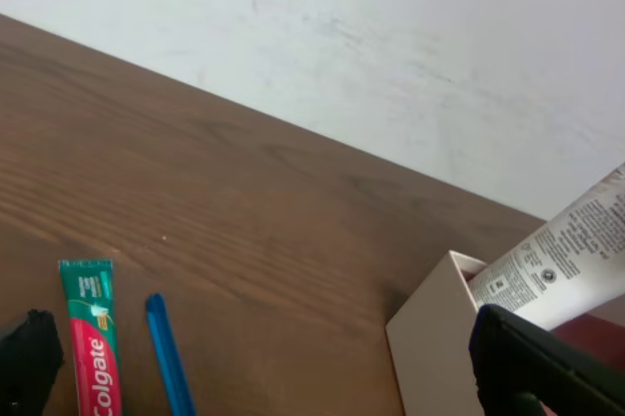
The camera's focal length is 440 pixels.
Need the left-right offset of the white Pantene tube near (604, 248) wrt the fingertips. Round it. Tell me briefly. About 20cm to the right.
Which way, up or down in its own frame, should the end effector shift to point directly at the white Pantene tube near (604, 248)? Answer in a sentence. To aim directly at the white Pantene tube near (604, 248), the end effector must shift, in its own frame, down.
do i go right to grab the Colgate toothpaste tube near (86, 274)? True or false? False
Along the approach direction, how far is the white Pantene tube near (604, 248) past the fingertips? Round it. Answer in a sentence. It's 13cm.
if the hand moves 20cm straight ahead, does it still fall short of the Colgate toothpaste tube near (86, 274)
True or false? False
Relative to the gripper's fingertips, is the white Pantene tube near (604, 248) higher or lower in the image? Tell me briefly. In the image, the white Pantene tube near (604, 248) appears higher than the gripper's fingertips.
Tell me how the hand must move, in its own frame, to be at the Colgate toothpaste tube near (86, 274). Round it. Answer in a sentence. You'd move 11cm to the left, 11cm down and 15cm forward.
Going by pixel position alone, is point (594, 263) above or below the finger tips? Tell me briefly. Point (594, 263) appears above the finger tips in the photo.
